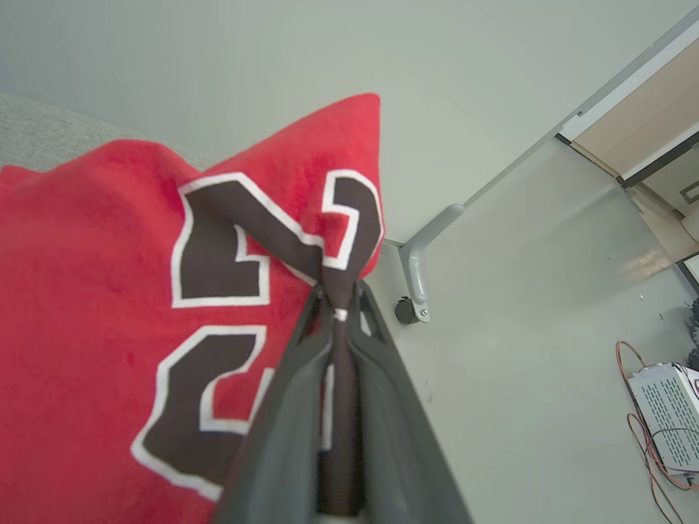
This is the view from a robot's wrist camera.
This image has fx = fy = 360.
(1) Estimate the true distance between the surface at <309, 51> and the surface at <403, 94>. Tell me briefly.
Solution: approx 166 mm
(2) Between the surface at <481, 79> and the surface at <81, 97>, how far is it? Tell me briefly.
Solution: Just about 585 mm.
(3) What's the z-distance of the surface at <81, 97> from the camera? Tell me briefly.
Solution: Maybe 461 mm.
